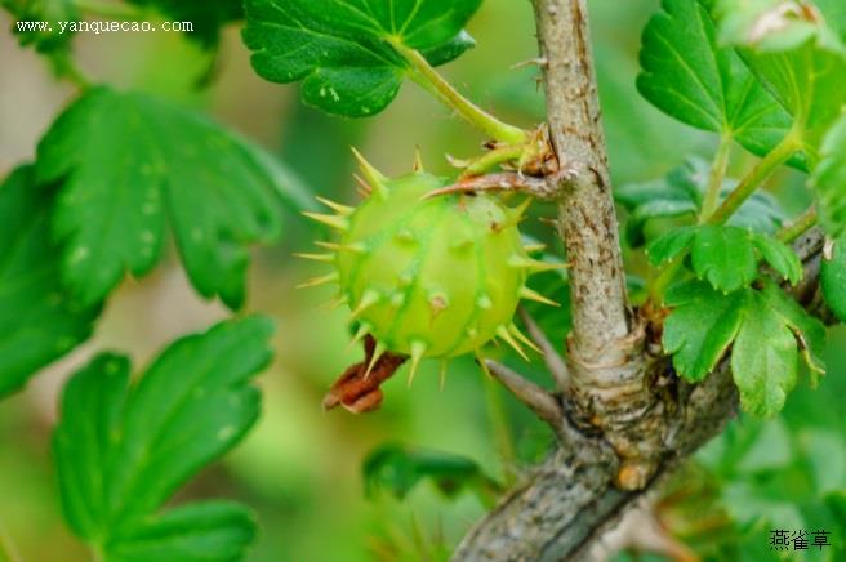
In camera coordinates, the leaf stem seen at 458,99 has a depth of 0.131 meters.
Depth comparison of the unripe gooseberry and the lobed leaf seen at 155,191: the farther is the lobed leaf.
The distance from the camera to the dried brown sepal is 0.139 meters.
Point 457,250 lies at roughly 0.129 meters from the camera.
Of point 566,157 and point 21,315, the one in front from the camera's view is point 566,157.
The distance of the dried brown sepal seen at 363,382 from the lobed leaf seen at 155,191 is about 0.050 meters.
The distance between the camera and point 404,66 comes out to 0.137 meters.
